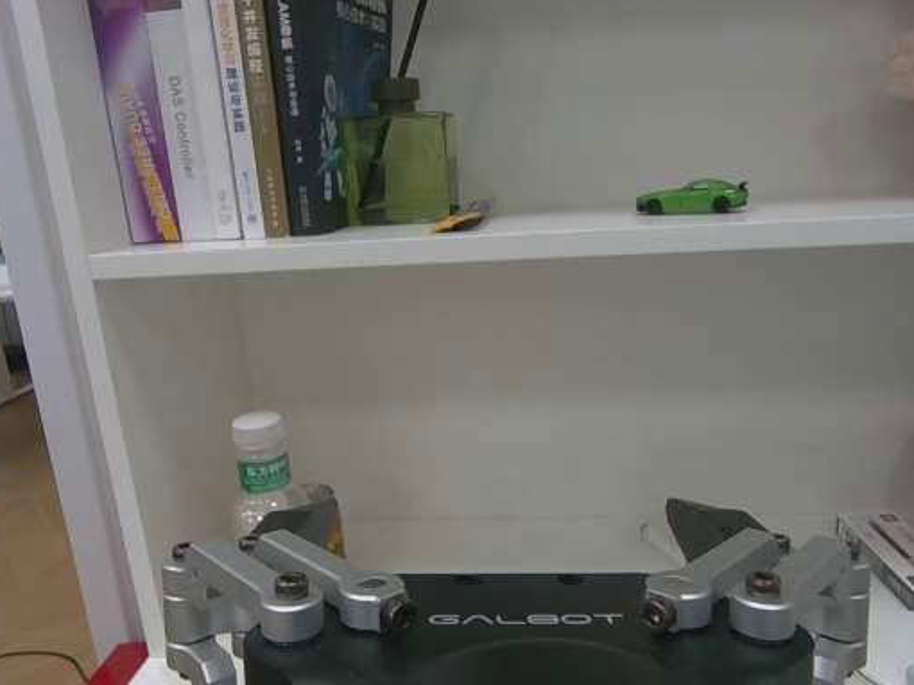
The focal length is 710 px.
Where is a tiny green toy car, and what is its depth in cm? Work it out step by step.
Location: (690, 194)
Edge pixels: (638, 196), (748, 196)
Size in the image = 748 - 638 = 110 px
Actual size: about 7.9 cm
Distance = focal length * actual size / size in the image = 710 * 7.9 / 110 = 51.0 cm
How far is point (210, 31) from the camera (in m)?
0.509
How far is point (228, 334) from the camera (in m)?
0.736
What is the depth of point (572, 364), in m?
0.743
